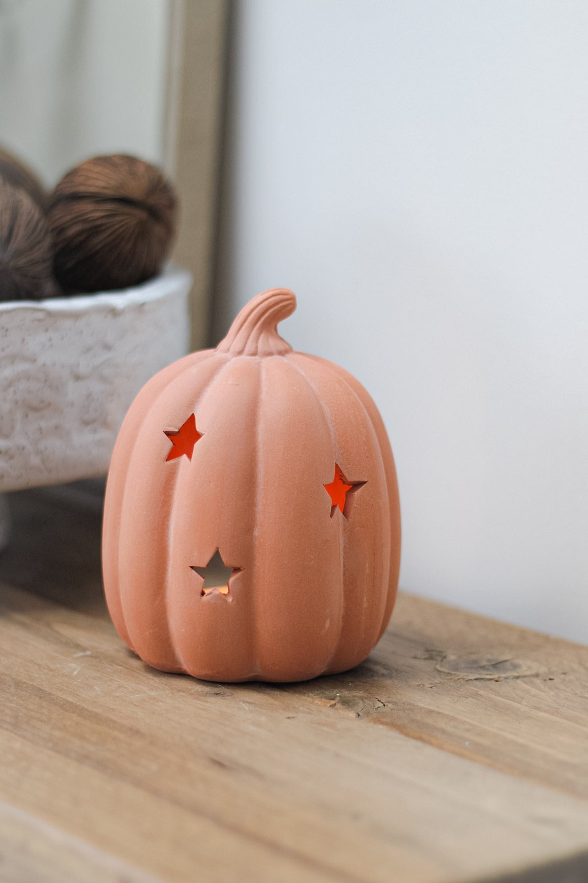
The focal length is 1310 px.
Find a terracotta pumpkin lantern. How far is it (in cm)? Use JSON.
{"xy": [253, 511], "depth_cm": 52.3}
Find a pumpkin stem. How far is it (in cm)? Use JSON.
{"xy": [260, 325], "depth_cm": 55.0}
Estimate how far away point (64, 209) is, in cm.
64.6
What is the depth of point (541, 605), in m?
0.623
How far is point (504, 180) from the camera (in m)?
0.610
